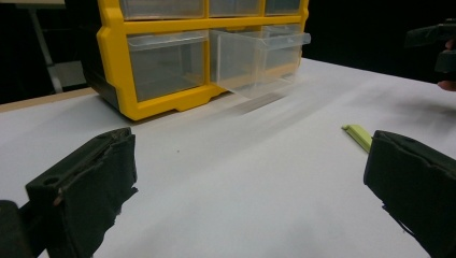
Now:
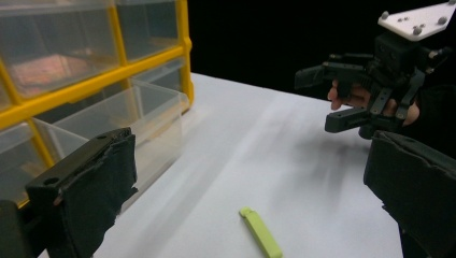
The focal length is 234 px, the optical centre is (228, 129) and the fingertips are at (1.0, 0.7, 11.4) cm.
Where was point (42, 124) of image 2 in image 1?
[216, 32]
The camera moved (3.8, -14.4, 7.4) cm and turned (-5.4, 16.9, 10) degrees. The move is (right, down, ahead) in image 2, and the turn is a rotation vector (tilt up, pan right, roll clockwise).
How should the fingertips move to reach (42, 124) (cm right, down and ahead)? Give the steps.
In image 1: (216, 32)
Lens distortion: small
Without the rotation = (216, 32) rotated by (5.4, -16.9, -10) degrees = (120, 7)
Disparity in y = 7 - 124 = -117 px
Pixels from centre = 7 - 129 = -122 px
Depth = (focal length × move down - pixels from centre × move ahead) / disparity = (234 × (-14.4) - (-122) × 7.4) / (-117) = (-3369.6 - (-902.8)) / (-117) = -2466.8 / (-117) = 21.1 cm
Right of the camera = (x - centre x) × depth / focal length = (42 - 228) × 21.1 / 234 = -16.8 cm
Down from the camera = (y - centre y) × depth / focal length = (124 - 129) × 21.1 / 234 = -0.5 cm
Offset = (right, down, depth) - fingertips = (-16.8, -0.5, 21.1) - (1.0, 0.7, 11.4) = (-17.8, -1.2, 9.7) cm
Is that point where the fingertips would close? no
